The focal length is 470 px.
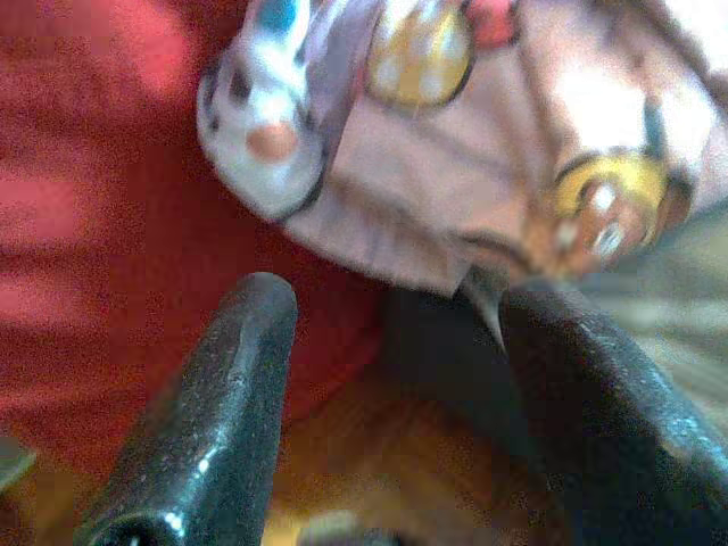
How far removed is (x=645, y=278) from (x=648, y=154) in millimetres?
81

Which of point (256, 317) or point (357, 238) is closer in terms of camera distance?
point (256, 317)

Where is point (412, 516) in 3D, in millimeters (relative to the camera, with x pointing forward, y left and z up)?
(529, -52, -279)

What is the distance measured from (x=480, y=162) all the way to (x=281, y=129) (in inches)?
4.36

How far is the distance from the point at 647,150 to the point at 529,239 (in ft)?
0.21

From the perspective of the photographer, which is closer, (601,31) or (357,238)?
(601,31)

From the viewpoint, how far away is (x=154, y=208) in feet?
0.93

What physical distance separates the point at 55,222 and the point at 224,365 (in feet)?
0.78

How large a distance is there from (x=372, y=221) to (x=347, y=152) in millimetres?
47

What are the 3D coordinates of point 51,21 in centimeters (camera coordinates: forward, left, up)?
(18.6, 12.7, 10.3)

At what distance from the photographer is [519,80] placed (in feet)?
0.74

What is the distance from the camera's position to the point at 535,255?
0.23m

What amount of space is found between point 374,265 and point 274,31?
15.7cm

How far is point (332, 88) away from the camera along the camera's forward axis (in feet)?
0.89

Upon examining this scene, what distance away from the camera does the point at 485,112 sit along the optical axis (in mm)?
235

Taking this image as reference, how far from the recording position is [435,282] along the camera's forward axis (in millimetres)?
320

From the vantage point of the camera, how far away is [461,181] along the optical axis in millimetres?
250

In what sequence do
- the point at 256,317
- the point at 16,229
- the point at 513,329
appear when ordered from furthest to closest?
the point at 16,229 > the point at 513,329 > the point at 256,317

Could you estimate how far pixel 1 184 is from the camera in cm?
21.9

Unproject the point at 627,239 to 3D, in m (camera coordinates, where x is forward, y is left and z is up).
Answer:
(0.209, -0.119, 0.016)

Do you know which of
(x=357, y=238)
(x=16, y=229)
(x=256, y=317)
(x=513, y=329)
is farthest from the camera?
(x=357, y=238)

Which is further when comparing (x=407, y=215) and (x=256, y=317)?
(x=407, y=215)

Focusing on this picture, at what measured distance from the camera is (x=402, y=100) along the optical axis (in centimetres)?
24.7
